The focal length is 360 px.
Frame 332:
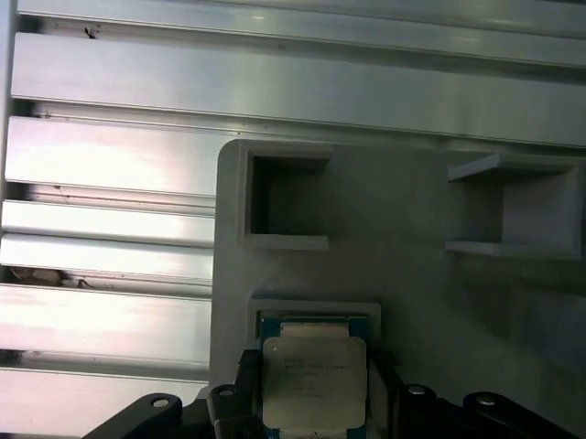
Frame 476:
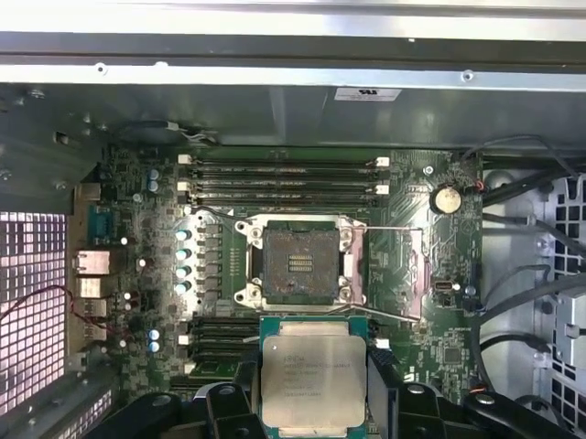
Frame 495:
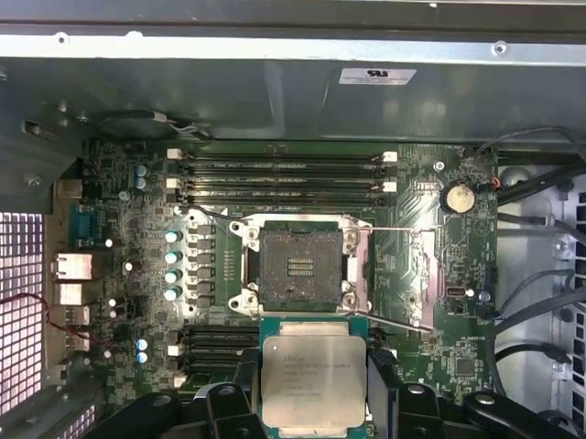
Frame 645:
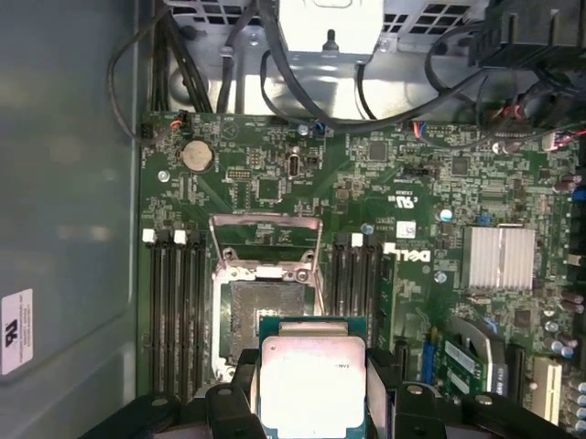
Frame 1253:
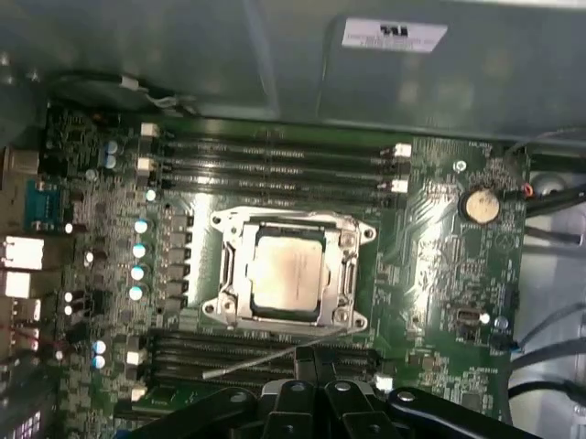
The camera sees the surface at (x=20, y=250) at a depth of 20 cm.
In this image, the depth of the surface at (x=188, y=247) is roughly 23 cm.
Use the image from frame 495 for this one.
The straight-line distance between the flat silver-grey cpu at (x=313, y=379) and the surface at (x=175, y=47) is 13 cm.
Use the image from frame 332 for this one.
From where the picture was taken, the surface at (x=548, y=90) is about 18 cm away.
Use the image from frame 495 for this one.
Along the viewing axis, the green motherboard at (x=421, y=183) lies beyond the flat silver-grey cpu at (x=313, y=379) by 12 cm.
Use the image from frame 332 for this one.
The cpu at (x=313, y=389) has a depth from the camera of 15 cm.
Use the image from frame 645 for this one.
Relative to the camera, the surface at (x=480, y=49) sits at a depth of 19 cm.
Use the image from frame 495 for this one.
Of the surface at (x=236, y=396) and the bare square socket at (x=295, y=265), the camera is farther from the bare square socket at (x=295, y=265).
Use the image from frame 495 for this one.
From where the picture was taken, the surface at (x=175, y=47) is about 11 cm away.
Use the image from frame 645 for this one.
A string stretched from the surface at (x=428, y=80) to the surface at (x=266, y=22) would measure 12 cm.
